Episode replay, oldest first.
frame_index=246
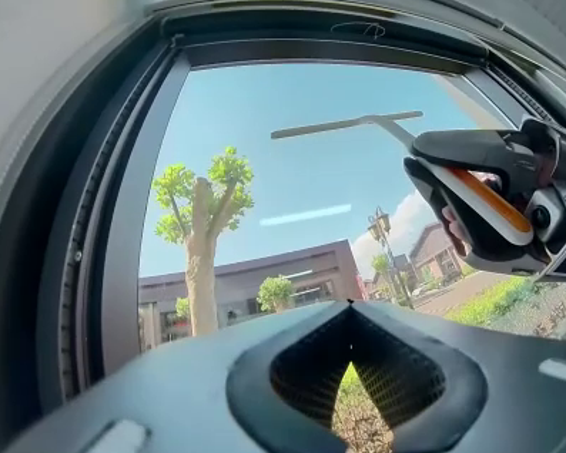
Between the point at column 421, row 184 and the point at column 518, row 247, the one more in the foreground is the point at column 518, row 247.
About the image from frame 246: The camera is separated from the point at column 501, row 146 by 96mm.
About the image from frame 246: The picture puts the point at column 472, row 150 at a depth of 109mm.
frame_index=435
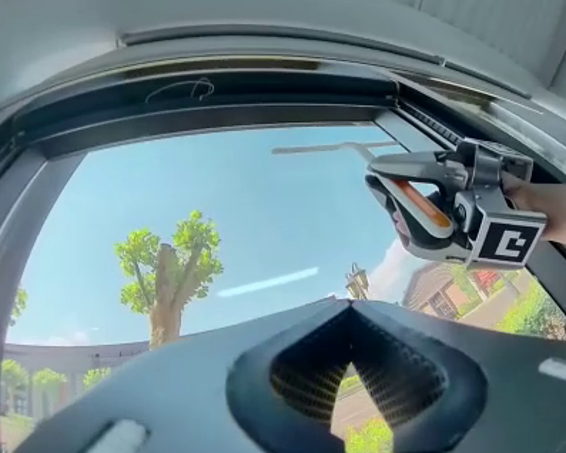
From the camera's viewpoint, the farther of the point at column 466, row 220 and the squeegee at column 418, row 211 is the squeegee at column 418, row 211.
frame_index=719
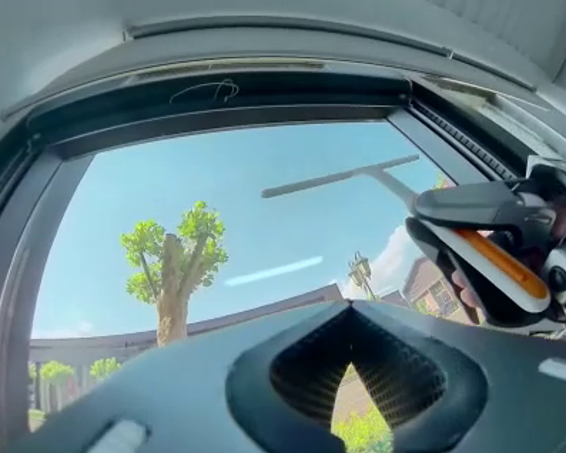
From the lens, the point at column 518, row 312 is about 82mm away.
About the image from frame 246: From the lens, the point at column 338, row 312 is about 94mm away.
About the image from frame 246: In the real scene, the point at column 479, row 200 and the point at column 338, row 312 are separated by 122mm, point to point.
